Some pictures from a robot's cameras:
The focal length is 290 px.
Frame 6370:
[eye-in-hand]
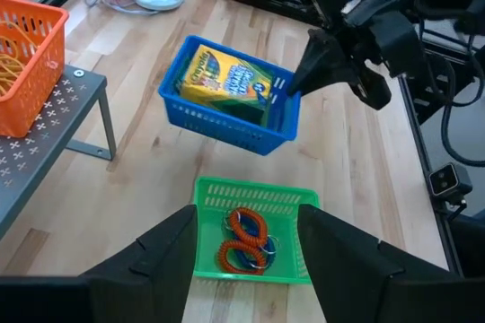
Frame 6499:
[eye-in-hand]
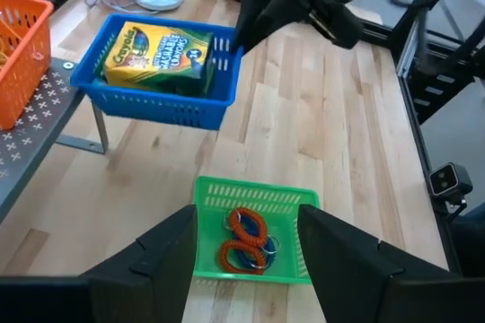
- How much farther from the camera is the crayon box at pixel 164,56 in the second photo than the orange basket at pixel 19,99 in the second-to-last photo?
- 8.7 cm.
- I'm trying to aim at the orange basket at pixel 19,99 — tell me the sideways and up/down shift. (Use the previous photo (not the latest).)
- Left 15.3 cm; up 2.9 cm.
